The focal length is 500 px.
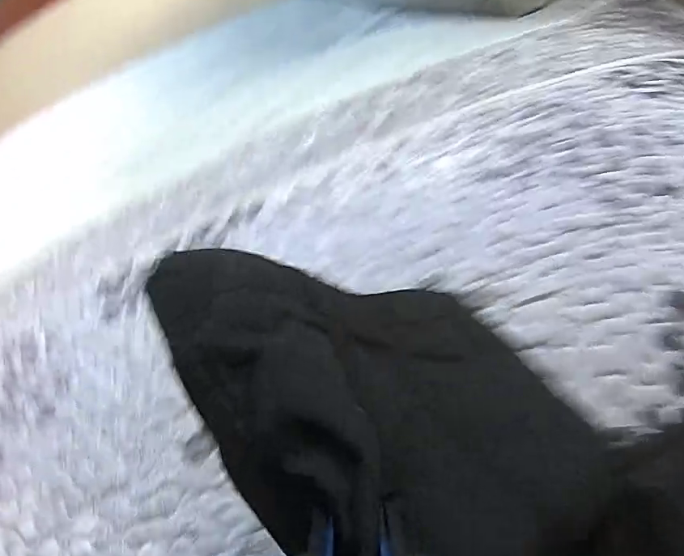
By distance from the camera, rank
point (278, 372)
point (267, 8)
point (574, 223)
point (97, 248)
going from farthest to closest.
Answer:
1. point (267, 8)
2. point (97, 248)
3. point (574, 223)
4. point (278, 372)

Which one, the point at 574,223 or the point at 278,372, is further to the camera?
the point at 574,223

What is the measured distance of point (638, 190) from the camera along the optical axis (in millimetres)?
334

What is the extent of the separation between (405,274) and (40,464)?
0.300m

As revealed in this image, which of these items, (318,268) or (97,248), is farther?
(97,248)

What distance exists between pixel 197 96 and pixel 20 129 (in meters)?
0.846

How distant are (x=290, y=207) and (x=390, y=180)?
9.1 centimetres

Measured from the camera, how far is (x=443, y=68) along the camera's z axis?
59.7cm

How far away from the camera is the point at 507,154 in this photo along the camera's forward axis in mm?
411

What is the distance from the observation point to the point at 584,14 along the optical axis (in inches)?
24.38

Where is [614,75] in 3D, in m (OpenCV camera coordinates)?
(0.304, -0.252, 0.481)

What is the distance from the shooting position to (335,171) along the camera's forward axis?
0.470 m

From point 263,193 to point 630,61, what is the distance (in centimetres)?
46.8

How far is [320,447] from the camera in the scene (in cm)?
12.7

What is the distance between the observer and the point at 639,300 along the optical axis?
26.0cm

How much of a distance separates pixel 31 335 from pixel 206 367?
0.409 m

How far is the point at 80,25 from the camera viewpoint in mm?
1524

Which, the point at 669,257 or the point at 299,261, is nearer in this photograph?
the point at 669,257

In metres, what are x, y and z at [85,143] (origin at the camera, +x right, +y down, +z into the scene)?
(-0.490, -0.285, 0.856)

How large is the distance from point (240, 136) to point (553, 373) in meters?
0.497

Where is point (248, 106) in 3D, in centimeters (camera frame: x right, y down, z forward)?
(-13.3, -25.5, 68.9)

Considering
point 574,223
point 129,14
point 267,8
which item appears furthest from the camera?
point 129,14

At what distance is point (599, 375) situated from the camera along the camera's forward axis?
23.4 centimetres
